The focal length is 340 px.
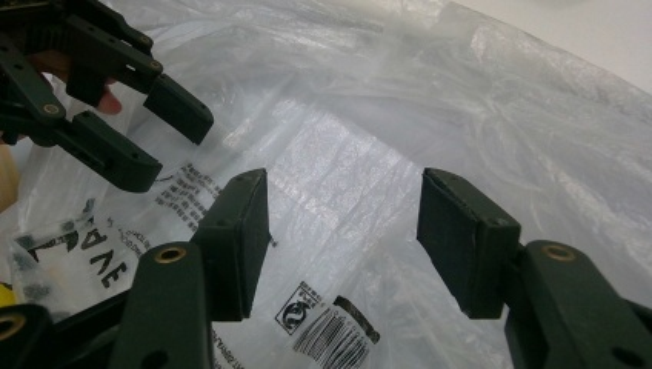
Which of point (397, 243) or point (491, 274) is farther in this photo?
point (397, 243)

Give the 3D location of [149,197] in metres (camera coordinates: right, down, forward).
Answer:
(-0.109, 0.008, 0.206)

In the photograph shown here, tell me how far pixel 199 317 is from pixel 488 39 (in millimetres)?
207

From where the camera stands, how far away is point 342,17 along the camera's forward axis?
233 mm

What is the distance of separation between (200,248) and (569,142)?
16.5 centimetres

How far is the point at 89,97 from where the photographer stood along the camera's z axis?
195mm

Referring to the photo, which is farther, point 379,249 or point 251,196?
point 379,249

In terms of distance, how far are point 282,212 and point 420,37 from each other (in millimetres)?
137

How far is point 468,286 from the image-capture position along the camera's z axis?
0.076 meters

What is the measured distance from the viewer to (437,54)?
7.76 inches

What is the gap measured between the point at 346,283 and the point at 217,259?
0.303ft

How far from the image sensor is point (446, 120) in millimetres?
175

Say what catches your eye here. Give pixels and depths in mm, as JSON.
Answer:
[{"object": "barcode label", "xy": [334, 332], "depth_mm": 145}]

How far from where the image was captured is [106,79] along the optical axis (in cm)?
19.0

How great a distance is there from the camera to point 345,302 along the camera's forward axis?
0.150m

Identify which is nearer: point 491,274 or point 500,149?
point 491,274

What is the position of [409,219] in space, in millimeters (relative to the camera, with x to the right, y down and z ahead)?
(40, 17, 158)

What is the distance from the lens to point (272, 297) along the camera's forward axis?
0.161 metres
